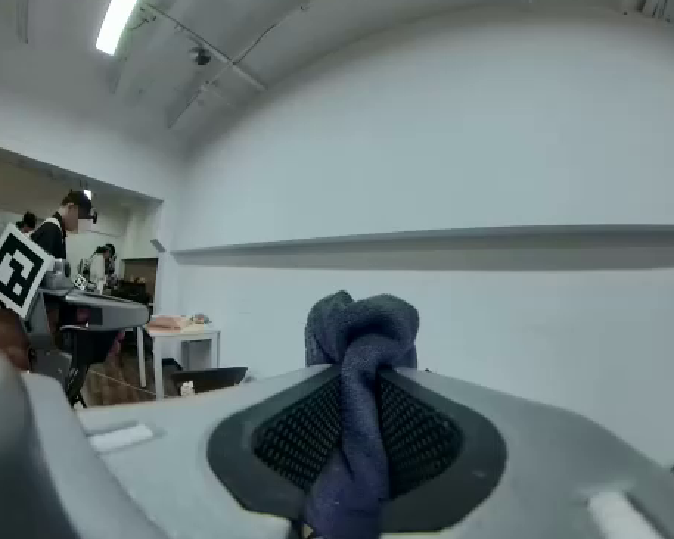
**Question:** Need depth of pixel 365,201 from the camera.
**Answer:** 104 centimetres

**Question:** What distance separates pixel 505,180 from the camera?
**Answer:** 69 centimetres

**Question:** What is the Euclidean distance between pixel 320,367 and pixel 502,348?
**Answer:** 102 centimetres

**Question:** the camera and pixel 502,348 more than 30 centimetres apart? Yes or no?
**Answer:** yes

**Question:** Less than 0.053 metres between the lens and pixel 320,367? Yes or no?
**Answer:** no

